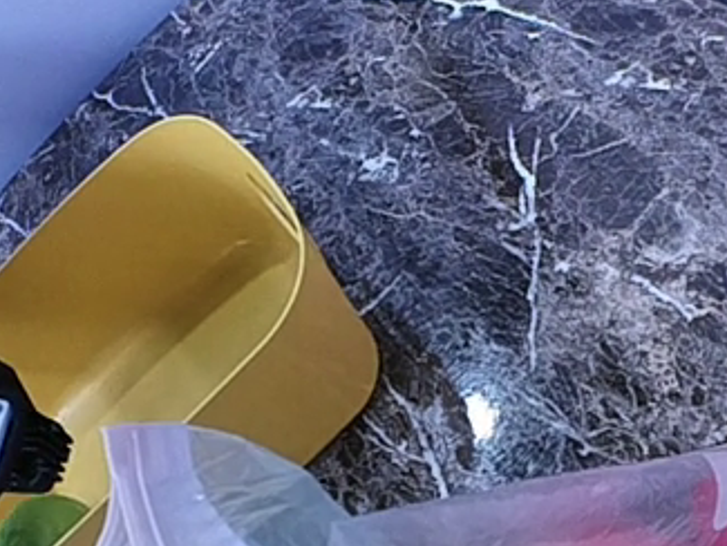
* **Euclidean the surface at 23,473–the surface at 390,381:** 207 mm
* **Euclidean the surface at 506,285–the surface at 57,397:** 332 mm
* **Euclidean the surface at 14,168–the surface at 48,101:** 86 mm
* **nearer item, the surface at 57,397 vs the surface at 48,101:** The surface at 57,397
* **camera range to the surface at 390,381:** 430 mm
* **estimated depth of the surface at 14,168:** 803 mm
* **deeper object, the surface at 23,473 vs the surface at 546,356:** The surface at 546,356
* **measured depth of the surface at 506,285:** 429 mm
